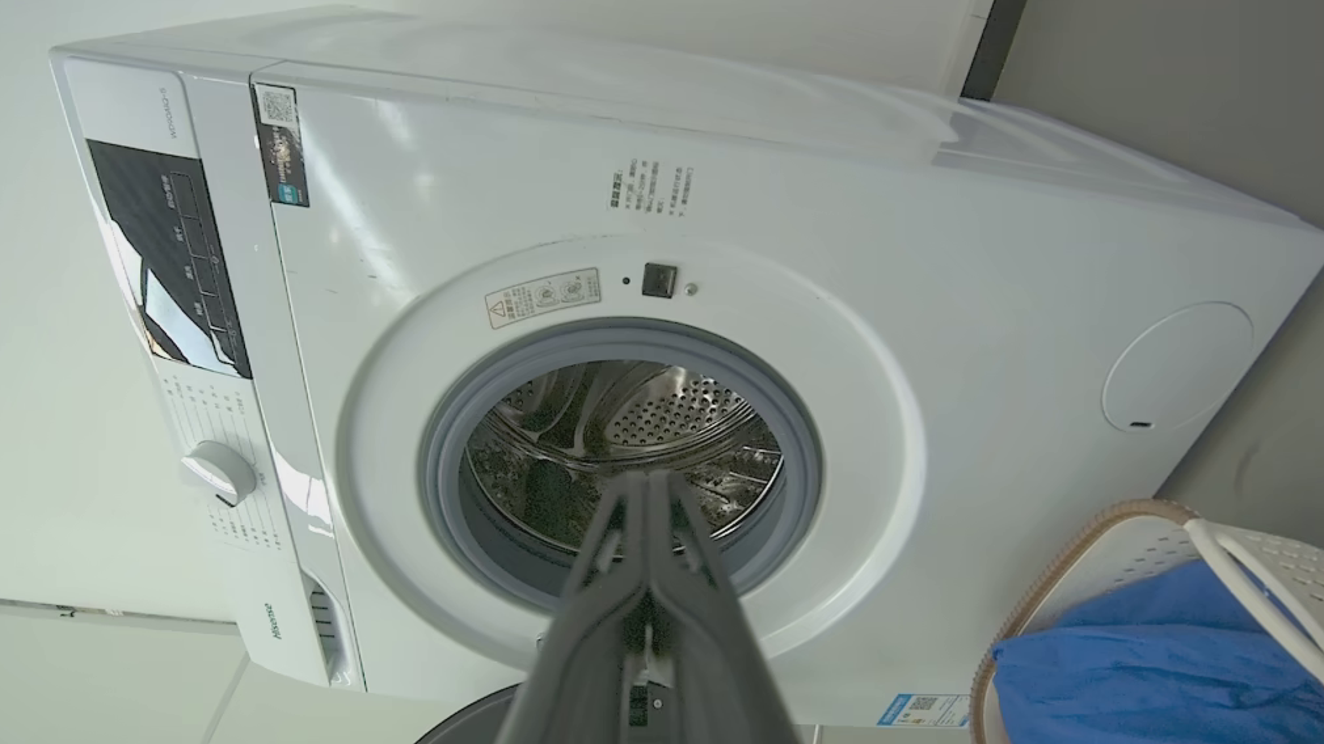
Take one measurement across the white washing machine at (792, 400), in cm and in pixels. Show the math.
True size ~ 81.2 cm
Edge pixels: (134, 324), (1187, 446)
Apparent size = sqrt((1187 - 134)**2 + (446 - 324)**2) = 1060 px
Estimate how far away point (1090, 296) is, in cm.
43.2
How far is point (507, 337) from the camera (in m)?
0.46
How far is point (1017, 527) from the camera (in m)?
0.56
